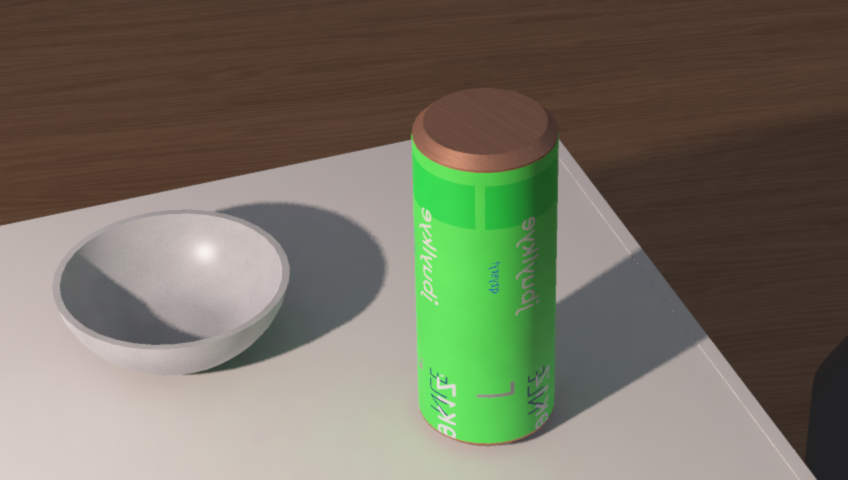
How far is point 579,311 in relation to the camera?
0.951m

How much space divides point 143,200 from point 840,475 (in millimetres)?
338

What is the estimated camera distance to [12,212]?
1.593 meters

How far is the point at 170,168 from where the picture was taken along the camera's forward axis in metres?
1.635

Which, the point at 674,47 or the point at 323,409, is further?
the point at 674,47

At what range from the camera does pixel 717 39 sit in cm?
176.8

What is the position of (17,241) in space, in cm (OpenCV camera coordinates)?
(-17.7, 0.1, 100.0)

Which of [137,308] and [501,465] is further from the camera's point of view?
[137,308]

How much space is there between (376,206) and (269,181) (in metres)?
0.053

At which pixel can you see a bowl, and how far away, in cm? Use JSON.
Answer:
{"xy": [172, 290], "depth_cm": 96.0}

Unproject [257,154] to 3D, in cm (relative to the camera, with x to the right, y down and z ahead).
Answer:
(-12.0, -6.2, 164.8)

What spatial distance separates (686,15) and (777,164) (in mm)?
218

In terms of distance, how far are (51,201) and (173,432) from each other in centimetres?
73.7

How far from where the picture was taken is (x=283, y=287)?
0.916m

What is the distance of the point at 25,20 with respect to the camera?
5.947ft

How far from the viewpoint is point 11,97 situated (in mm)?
1718

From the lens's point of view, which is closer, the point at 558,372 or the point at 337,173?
the point at 558,372

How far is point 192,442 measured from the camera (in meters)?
0.888
